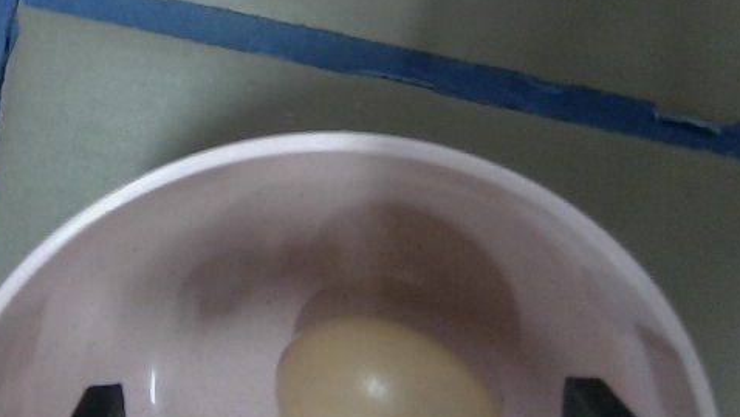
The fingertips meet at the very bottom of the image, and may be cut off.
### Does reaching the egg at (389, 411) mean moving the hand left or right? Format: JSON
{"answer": "right"}

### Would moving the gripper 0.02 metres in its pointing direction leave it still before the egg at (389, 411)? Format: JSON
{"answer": false}

